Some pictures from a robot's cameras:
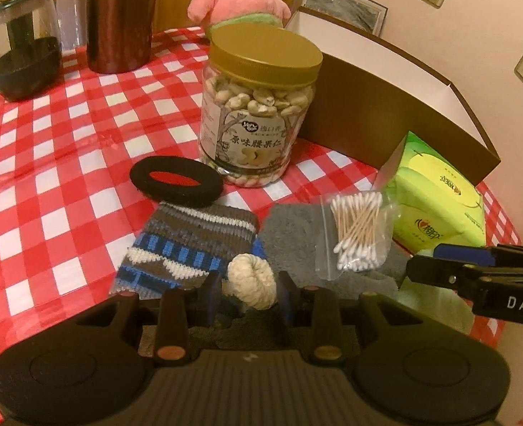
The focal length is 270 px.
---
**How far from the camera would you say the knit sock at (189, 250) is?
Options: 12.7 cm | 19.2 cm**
19.2 cm

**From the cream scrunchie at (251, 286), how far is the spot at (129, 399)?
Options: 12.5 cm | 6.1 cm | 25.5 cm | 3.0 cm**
12.5 cm

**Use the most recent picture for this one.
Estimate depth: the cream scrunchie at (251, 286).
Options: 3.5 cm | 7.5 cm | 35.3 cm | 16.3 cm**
16.3 cm

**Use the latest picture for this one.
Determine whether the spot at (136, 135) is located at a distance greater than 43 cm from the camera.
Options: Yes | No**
No

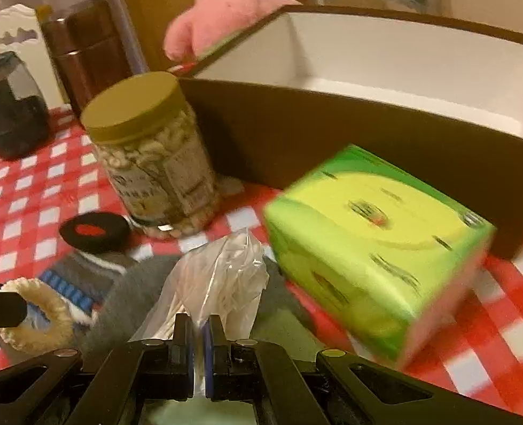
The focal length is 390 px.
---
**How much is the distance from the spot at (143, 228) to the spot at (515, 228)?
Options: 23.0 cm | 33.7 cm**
33.7 cm

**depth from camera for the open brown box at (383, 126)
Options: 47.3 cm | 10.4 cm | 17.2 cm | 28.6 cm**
28.6 cm

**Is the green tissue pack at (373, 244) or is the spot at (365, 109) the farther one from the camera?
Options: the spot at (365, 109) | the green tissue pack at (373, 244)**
the spot at (365, 109)

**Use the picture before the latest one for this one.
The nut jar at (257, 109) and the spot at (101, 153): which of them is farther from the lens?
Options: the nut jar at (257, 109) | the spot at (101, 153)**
the spot at (101, 153)

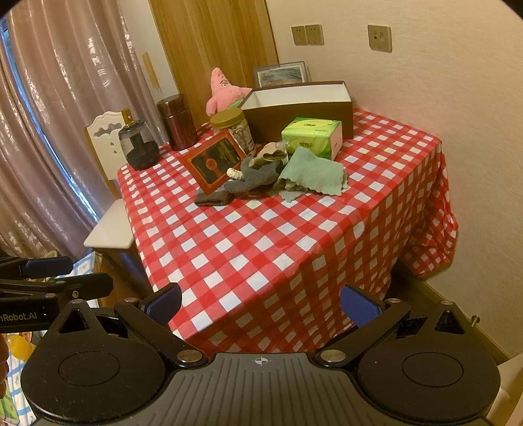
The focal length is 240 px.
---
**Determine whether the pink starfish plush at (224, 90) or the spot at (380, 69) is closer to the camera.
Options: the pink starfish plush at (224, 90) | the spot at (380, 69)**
the spot at (380, 69)

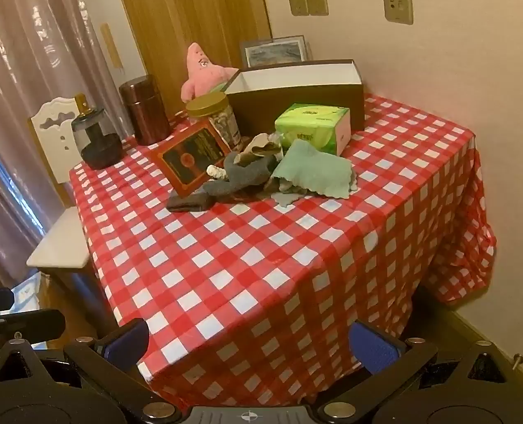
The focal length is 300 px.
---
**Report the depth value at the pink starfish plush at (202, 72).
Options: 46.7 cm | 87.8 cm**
87.8 cm

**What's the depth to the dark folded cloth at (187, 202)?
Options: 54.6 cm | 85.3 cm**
54.6 cm

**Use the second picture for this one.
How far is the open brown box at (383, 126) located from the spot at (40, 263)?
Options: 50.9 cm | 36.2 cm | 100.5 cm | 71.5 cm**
36.2 cm

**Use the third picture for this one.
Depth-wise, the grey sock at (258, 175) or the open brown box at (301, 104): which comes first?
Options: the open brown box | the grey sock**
the grey sock

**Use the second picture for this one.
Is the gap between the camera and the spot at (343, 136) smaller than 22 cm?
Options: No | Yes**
No

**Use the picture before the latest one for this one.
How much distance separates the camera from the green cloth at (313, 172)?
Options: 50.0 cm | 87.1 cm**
50.0 cm

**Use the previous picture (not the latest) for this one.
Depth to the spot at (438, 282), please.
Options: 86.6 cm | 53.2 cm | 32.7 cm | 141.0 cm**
86.6 cm

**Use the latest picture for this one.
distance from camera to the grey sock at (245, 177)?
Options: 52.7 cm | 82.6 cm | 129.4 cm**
52.7 cm

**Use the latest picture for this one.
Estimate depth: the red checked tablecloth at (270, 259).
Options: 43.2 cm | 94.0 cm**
43.2 cm

